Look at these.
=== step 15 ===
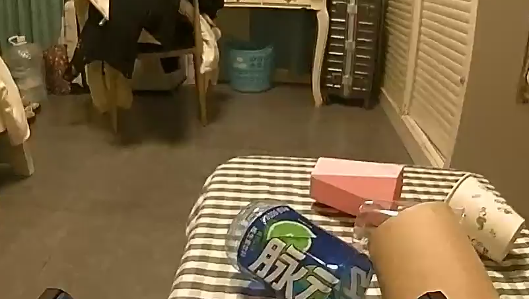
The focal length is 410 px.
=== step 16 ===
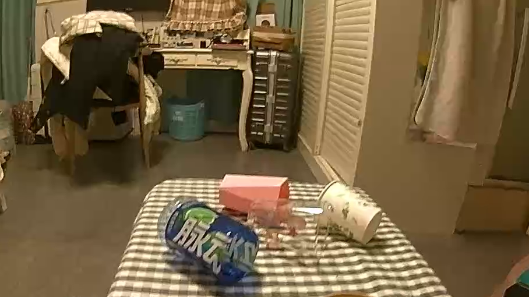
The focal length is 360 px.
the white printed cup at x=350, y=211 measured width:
5.6 centimetres.
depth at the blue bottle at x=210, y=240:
37.6 centimetres.
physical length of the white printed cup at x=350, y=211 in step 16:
9.4 centimetres.
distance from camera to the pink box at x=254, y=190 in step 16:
52.1 centimetres.
